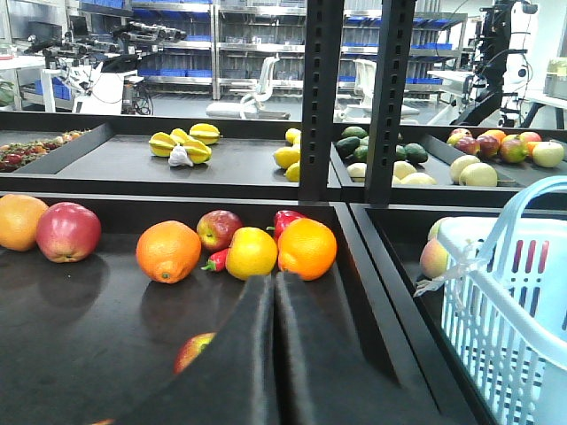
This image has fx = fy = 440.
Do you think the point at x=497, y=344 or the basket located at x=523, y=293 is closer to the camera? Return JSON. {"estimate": "point at x=497, y=344"}
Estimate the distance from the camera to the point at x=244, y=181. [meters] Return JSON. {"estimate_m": 1.144}
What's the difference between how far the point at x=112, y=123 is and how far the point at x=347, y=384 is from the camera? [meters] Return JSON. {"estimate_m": 1.504}
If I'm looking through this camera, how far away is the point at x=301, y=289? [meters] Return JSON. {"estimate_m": 0.108}
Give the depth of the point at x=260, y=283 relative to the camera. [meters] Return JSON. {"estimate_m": 0.107}
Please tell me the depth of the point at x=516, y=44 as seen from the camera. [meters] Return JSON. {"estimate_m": 2.159}
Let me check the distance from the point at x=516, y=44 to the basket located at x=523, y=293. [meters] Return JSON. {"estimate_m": 1.997}
